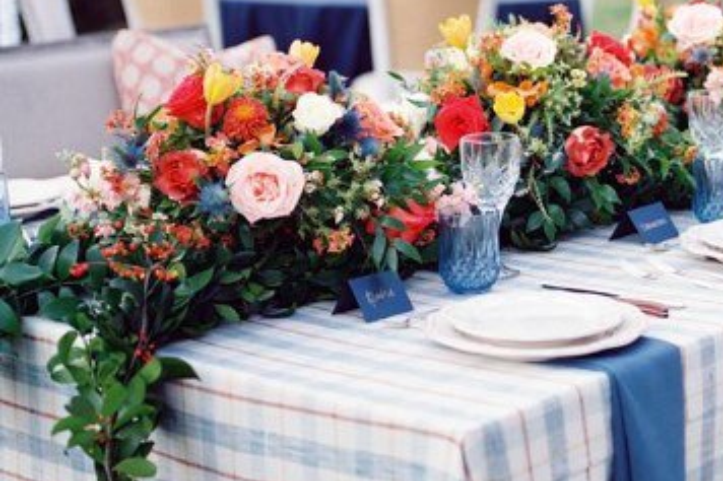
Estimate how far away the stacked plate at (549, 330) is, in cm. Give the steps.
Edges: (424, 326), (647, 326)
Real size ≈ 24.7 cm
Apparent size = 647 - 424 = 223 px
Focal length ≈ 1730 px
Distance from the camera = focal length * real size / apparent size = 1730 * 24.7 / 223 = 191.6 cm
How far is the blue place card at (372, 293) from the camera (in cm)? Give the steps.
Edges: (333, 312), (407, 293)
Real size ≈ 9.1 cm
Apparent size = sqrt((407 - 333)^2 + (312 - 293)^2) = 76 px
Distance from the camera = focal length * real size / apparent size = 1730 * 9.1 / 76 = 207.1 cm
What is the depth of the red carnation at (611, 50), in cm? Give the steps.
Edges: (589, 37), (632, 59)
Real size ≈ 7.1 cm
Apparent size = sqrt((632 - 589)^2 + (59 - 37)^2) = 48 px
Distance from the camera = focal length * real size / apparent size = 1730 * 7.1 / 48 = 255.9 cm
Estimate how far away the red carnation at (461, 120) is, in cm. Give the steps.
Edges: (436, 136), (483, 108)
Real size ≈ 7.4 cm
Apparent size = sqrt((483 - 436)^2 + (136 - 108)^2) = 55 px
Distance from the camera = focal length * real size / apparent size = 1730 * 7.4 / 55 = 232.8 cm
